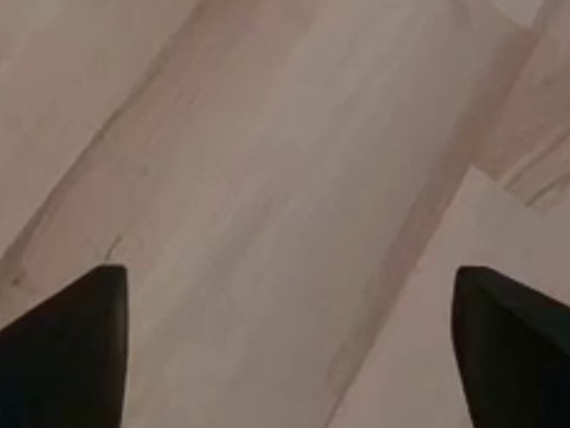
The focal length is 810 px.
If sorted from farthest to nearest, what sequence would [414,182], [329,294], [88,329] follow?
[414,182] → [329,294] → [88,329]

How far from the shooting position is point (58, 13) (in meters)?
0.32

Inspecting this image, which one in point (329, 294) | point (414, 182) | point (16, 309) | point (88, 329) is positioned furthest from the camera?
point (414, 182)

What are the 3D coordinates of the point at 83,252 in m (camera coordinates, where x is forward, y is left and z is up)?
(0.303, 0.077, -0.014)

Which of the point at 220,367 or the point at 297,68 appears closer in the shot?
the point at 220,367

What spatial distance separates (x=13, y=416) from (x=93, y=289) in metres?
0.03

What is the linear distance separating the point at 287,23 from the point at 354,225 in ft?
0.30

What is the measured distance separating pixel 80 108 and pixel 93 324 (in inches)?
9.61

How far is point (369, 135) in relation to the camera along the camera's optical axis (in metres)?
0.35

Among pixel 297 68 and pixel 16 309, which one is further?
pixel 297 68

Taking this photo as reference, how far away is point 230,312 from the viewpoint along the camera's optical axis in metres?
0.32

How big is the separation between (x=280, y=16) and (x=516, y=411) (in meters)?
0.28

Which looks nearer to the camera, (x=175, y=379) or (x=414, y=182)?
(x=175, y=379)

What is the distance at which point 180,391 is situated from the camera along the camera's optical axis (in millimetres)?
304

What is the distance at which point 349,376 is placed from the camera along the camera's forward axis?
1.075 ft

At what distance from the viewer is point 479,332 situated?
0.10m

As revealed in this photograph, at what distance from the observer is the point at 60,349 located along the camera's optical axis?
0.08 metres

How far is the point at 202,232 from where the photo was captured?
320 millimetres

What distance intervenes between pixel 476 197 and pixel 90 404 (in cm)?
30.1

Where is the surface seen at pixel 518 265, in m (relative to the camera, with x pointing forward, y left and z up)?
(0.365, -0.102, -0.022)

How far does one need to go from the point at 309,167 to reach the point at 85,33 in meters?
0.11

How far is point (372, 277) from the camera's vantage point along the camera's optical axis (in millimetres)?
340

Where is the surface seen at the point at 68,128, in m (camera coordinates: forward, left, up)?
(0.310, 0.085, 0.034)
